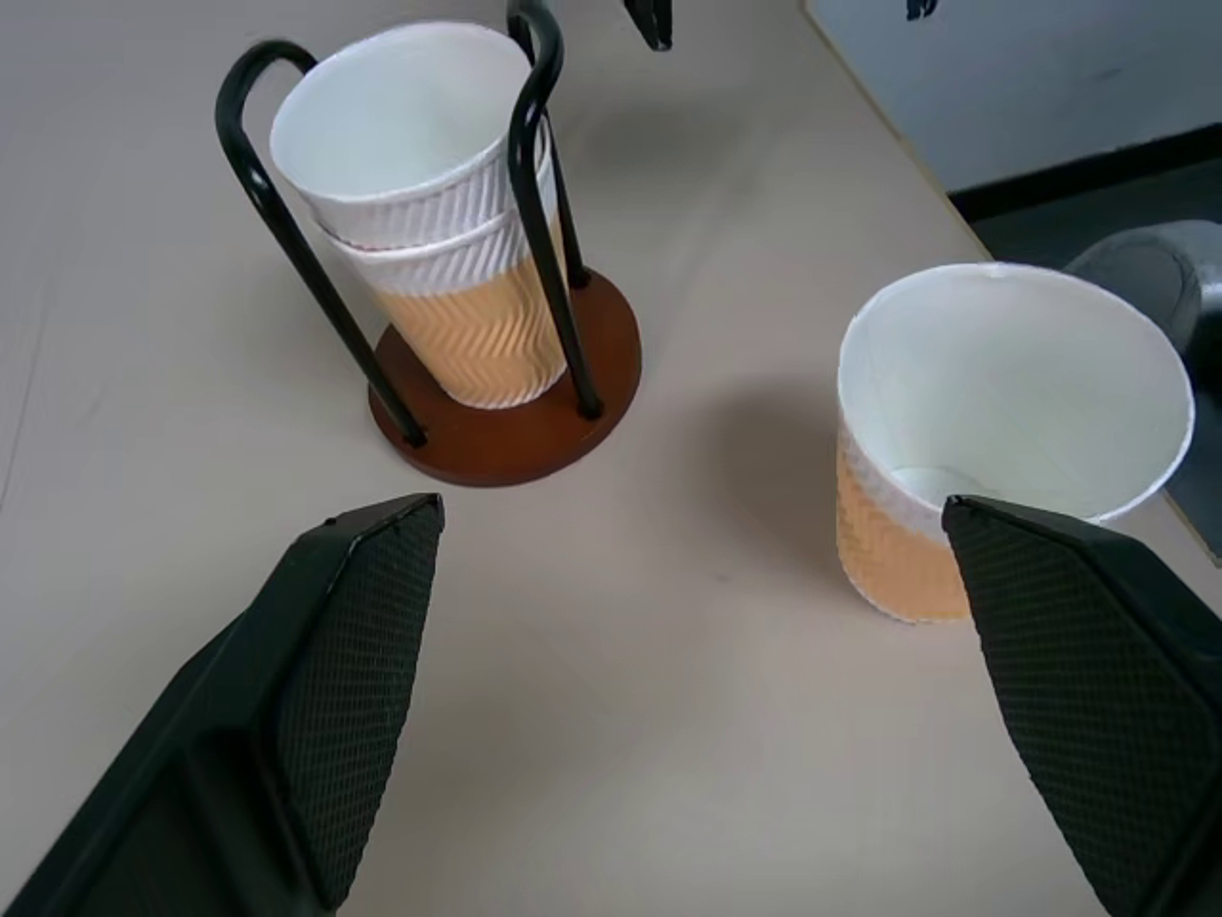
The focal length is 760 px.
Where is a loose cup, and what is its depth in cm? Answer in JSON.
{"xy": [1005, 436], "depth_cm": 20.5}
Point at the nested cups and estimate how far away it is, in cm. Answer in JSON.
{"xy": [424, 205], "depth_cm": 18.5}
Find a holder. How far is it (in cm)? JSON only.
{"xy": [501, 449], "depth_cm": 26.7}
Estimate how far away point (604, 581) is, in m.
0.245
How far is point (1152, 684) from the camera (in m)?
0.064
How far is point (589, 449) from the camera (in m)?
0.270
